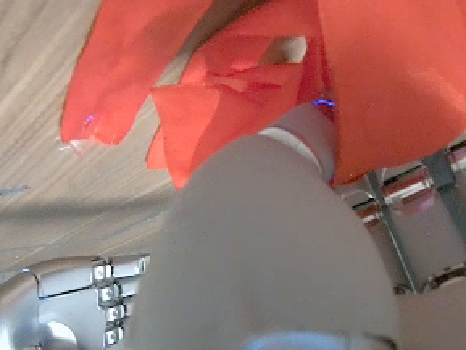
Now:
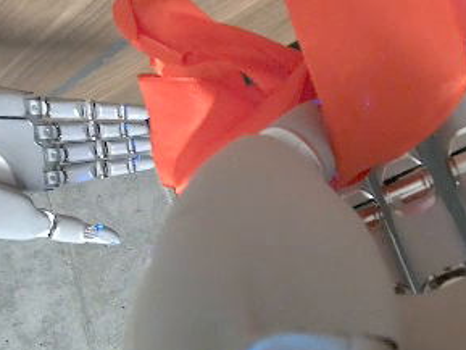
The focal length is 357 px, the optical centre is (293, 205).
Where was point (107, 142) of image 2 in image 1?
hidden
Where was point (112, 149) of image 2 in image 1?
hidden
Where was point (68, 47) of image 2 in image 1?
[132, 210]
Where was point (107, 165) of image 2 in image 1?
hidden
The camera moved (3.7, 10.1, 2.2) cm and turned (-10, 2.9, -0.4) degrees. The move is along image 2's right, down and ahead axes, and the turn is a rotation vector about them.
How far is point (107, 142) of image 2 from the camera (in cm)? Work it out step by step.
Same point in image 1: hidden, so can't triangulate
Depth by eye: about 38.5 cm
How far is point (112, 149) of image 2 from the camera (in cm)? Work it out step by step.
Same point in image 1: hidden, so can't triangulate
Depth by eye: about 39.0 cm
